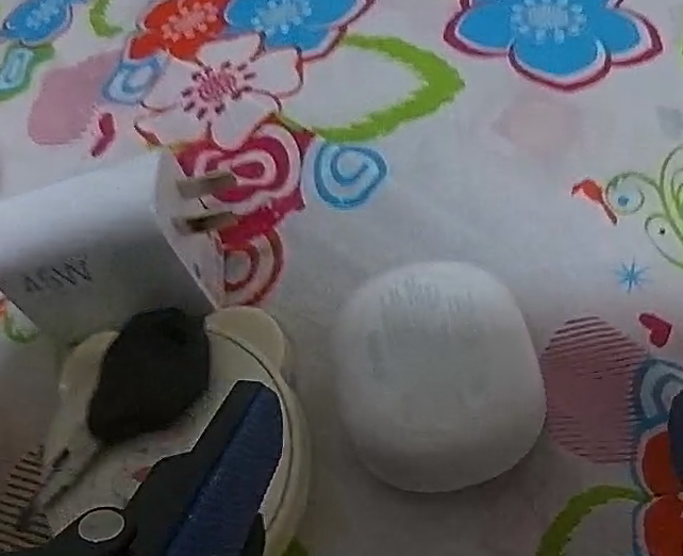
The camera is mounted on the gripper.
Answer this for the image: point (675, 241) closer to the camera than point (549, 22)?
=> yes
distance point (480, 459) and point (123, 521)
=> 7.3 cm
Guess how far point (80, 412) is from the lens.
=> 16.0 cm
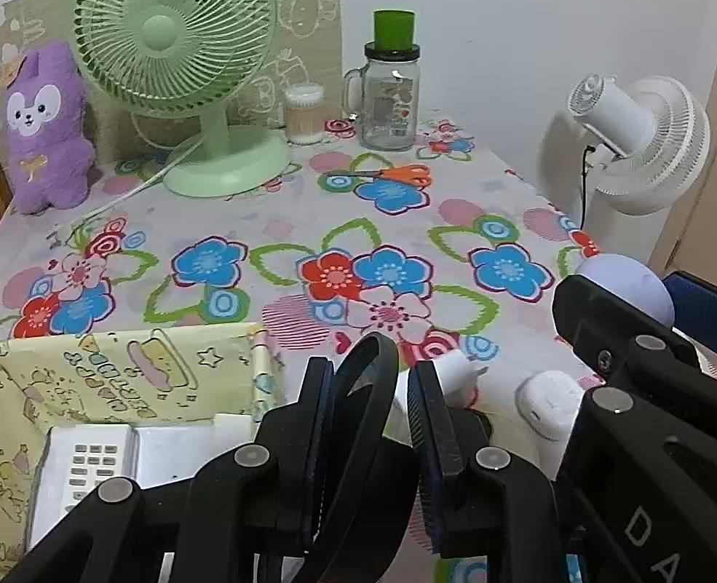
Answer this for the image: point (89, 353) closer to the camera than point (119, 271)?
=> yes
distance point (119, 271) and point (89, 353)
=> 20.8 cm
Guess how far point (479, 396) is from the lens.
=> 30.6 cm
